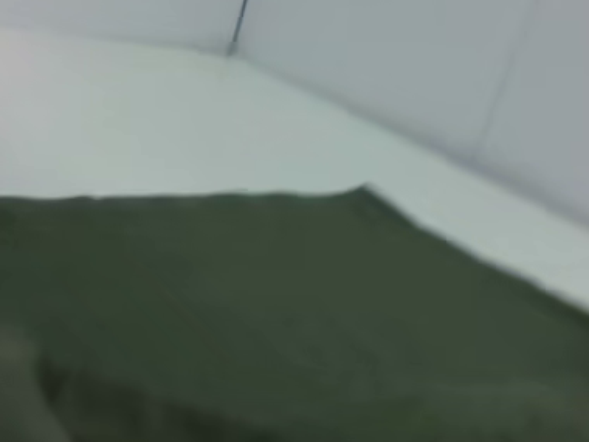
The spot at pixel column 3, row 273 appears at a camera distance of 0.462 m.
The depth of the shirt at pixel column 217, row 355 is 0.441 m.
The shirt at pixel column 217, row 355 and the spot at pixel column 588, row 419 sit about 0.189 m from each other.
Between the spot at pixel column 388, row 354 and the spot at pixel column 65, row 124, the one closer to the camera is the spot at pixel column 388, row 354.
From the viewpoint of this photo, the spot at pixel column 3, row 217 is 0.525 m away.
